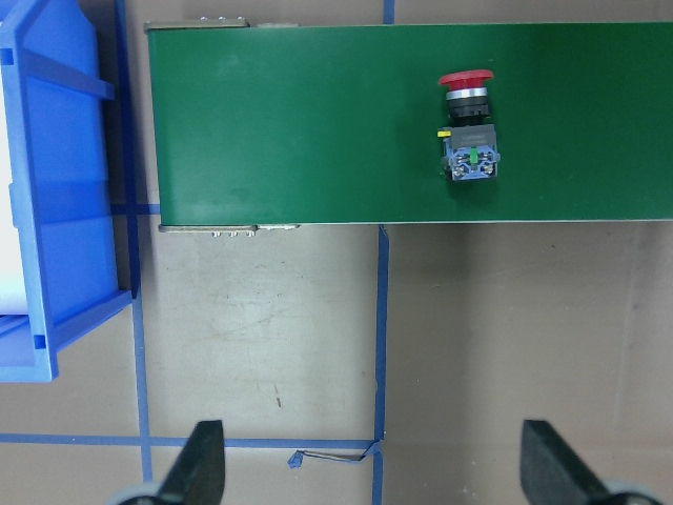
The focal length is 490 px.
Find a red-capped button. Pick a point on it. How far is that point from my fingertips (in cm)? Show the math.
Where the fingertips would meet: at (377, 429), depth ≈ 16.0 cm
Red-capped button: at (466, 79), depth ≈ 36.4 cm
Ahead = object depth - fingertip depth = 36.4 - 16.0 = 20.4 cm
Right of the fingertips ≈ 8.2 cm
Down from the fingertips ≈ -18.8 cm
Straight-line distance = √(ahead² + right² + down²) = √(20.4² + 8.2² + (-18.8)²) = 28.9 cm
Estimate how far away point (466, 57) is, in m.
0.37
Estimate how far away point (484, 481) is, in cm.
50.3
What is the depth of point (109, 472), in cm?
50.8
